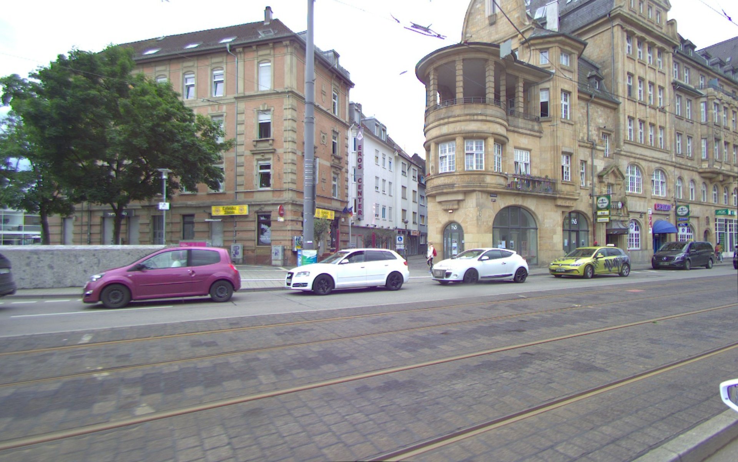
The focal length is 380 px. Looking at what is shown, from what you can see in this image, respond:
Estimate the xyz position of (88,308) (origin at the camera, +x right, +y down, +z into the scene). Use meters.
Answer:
(-6.37, 1.61, 8.50)

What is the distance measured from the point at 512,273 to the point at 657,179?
28296mm

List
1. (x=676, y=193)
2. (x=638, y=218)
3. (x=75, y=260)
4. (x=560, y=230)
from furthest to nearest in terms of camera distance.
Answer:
(x=676, y=193), (x=638, y=218), (x=560, y=230), (x=75, y=260)

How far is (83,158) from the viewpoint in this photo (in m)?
24.0

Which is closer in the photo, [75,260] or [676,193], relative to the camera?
[75,260]

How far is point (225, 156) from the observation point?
28376 millimetres

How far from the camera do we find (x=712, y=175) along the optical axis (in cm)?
3783

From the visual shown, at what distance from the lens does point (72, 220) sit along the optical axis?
31.6 meters

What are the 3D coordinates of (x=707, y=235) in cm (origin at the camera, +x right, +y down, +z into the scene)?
(3392, 13, 3822)

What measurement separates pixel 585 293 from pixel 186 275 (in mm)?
10406

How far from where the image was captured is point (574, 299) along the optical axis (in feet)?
30.2

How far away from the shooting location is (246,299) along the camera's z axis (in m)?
9.90

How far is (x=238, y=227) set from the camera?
91.4 feet

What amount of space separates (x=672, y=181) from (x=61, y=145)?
46996 mm

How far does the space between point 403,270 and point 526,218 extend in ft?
49.4

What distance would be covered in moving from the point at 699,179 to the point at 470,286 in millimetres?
39763

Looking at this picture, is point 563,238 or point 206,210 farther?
point 206,210

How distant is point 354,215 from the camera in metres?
36.0

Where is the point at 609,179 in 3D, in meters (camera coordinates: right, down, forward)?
(18.26, -4.04, 29.14)

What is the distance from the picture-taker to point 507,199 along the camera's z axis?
23.0 metres

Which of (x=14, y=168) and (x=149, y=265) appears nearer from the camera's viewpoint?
(x=149, y=265)

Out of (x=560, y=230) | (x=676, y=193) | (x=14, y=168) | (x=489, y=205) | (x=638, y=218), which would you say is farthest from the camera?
(x=676, y=193)

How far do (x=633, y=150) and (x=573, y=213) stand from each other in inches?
318
